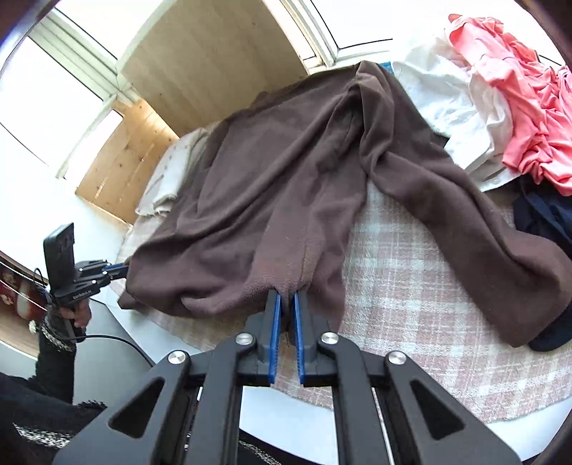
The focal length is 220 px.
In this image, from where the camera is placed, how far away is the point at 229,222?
0.285 meters

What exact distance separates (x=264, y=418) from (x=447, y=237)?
25.6cm

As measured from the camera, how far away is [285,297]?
128 mm

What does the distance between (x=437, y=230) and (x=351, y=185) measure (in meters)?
0.113

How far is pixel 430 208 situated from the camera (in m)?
0.176

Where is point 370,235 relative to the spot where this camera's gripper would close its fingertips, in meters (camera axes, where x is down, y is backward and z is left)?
(-0.039, -0.075, -0.080)

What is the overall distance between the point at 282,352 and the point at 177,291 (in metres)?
0.125

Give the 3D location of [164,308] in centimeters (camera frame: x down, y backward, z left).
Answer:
(8.2, -21.6, 14.3)

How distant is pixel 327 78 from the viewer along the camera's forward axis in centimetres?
36.2

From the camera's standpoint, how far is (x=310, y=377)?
6.5 centimetres

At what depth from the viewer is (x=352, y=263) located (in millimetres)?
202

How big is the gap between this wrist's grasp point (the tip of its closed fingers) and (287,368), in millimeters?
111

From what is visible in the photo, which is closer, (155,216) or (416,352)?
(416,352)

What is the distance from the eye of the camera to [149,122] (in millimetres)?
632

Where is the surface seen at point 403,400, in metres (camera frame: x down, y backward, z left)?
(0.047, -0.044, -0.034)

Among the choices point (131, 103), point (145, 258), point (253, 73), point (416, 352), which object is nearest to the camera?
point (416, 352)

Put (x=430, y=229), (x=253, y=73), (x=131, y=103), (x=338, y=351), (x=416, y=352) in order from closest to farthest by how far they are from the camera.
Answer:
(x=338, y=351)
(x=416, y=352)
(x=430, y=229)
(x=253, y=73)
(x=131, y=103)

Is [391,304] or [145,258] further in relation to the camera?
[145,258]

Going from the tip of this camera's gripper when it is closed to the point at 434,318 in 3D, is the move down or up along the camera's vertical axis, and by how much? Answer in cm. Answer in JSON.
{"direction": "down", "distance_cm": 2.9}

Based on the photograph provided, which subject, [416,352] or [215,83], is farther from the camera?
[215,83]

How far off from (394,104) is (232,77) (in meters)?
0.433

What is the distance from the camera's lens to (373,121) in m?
0.245

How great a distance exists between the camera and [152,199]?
1.659 feet

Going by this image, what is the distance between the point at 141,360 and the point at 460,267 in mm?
505

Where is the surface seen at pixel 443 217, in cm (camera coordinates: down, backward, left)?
(-1.9, -16.6, -14.4)

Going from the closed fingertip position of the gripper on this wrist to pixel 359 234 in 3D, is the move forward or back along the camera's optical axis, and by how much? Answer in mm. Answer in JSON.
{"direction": "forward", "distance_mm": 83}

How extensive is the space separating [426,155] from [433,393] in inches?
9.71
